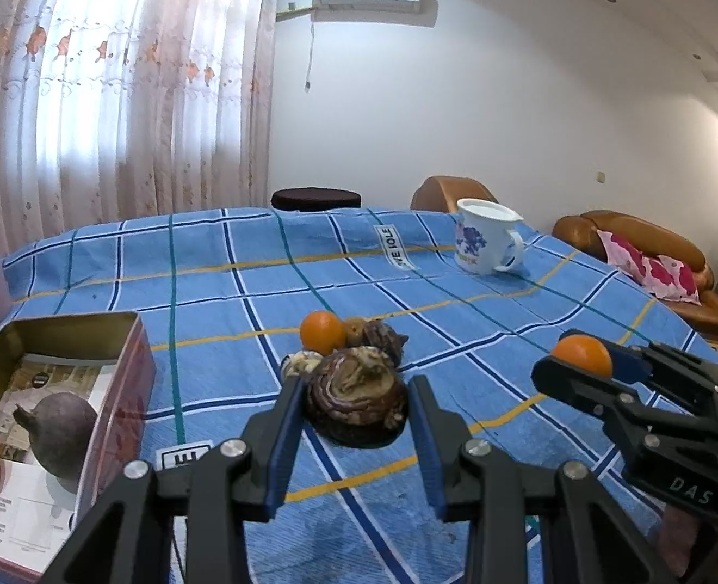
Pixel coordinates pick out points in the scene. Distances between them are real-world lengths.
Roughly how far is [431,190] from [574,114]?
181.0cm

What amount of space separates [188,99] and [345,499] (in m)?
1.836

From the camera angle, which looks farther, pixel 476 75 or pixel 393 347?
pixel 476 75

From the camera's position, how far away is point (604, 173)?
222.4cm

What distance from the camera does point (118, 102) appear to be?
904mm

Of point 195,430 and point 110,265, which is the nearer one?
point 195,430

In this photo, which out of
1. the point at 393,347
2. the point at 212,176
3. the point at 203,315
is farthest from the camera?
the point at 212,176

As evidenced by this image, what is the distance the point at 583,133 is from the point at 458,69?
1206 mm

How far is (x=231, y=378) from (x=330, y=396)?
145 millimetres

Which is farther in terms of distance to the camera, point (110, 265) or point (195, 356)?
point (110, 265)

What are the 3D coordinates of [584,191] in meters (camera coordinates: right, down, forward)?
(1.969, -0.892, 2.325)

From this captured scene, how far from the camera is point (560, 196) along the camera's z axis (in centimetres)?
238.5

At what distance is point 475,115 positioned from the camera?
2229mm

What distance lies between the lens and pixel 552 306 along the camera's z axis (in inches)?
15.12

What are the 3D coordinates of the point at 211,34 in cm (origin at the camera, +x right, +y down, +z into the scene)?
(-81.7, -145.4, 131.2)

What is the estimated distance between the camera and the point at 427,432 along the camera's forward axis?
0.085 m

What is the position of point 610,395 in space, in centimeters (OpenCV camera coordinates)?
(10.8, 4.3, 10.7)

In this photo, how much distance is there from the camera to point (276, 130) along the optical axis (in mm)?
2372

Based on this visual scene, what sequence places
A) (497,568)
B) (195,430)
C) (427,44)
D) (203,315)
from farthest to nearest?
(427,44) > (203,315) > (195,430) > (497,568)

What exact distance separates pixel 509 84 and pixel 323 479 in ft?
9.480

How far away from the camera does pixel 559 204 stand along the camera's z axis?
2413 mm

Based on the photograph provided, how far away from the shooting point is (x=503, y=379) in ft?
0.803

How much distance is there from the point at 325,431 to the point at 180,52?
1.779m
